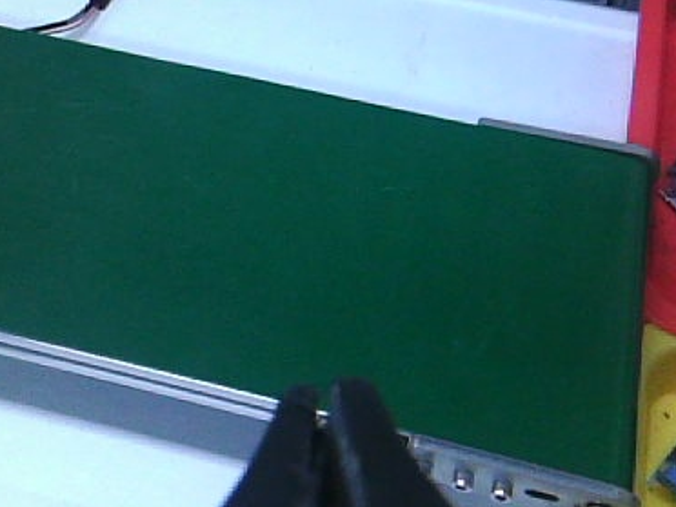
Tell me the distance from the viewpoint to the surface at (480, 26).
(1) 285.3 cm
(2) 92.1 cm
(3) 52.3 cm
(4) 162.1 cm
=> 3
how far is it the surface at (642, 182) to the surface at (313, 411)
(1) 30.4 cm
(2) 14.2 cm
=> 1
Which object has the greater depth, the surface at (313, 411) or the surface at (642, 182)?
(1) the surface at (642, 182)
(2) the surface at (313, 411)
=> 1
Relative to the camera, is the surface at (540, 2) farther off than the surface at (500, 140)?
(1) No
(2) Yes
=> 2
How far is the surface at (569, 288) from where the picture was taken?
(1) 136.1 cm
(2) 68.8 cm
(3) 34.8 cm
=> 3
